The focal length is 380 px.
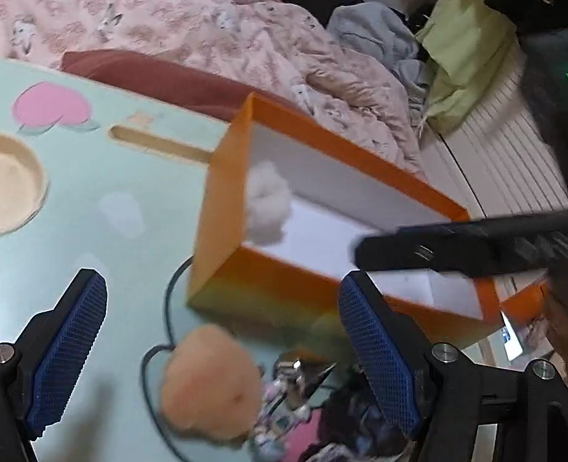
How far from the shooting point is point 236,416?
0.519ft

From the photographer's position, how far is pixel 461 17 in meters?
0.93

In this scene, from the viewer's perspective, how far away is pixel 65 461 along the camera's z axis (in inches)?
4.93

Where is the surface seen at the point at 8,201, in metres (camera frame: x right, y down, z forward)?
(-0.157, -0.012, 0.176)

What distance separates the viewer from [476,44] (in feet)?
2.96

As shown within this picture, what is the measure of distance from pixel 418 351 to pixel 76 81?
0.959 feet

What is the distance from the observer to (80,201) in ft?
0.66

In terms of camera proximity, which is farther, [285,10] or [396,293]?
[285,10]

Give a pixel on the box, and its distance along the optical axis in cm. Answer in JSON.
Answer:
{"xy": [222, 233], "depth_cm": 19.4}

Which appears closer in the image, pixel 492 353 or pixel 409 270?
pixel 409 270

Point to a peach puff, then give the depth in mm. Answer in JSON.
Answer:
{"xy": [209, 387], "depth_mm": 156}

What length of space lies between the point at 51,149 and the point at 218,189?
4.44 inches

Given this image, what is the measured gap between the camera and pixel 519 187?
0.85m

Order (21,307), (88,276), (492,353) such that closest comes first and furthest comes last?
(88,276) < (21,307) < (492,353)

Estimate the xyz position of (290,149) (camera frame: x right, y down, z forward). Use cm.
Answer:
(0.5, -6.0, 27.8)

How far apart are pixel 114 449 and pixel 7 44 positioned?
0.49 metres

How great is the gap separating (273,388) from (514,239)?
0.14m

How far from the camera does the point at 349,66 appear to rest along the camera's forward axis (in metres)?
1.11

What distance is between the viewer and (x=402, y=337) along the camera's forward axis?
8.8cm
